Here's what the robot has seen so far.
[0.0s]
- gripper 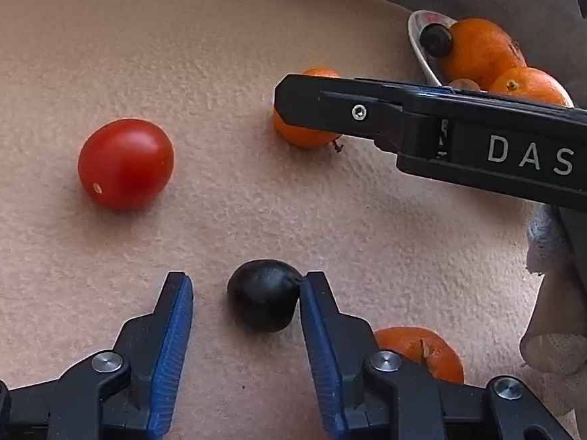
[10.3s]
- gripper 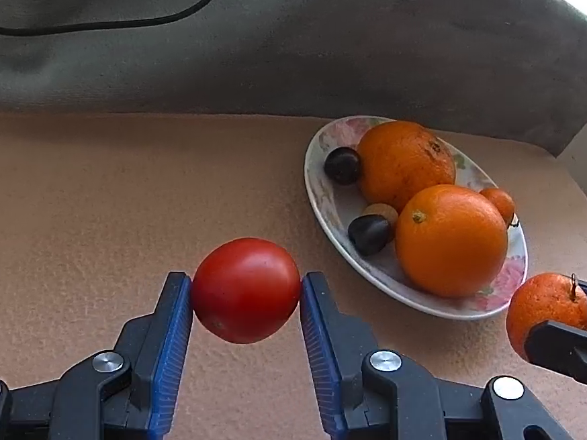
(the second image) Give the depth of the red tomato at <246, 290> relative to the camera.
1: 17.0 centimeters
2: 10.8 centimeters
2
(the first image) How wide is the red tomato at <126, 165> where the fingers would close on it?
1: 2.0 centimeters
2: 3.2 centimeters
2
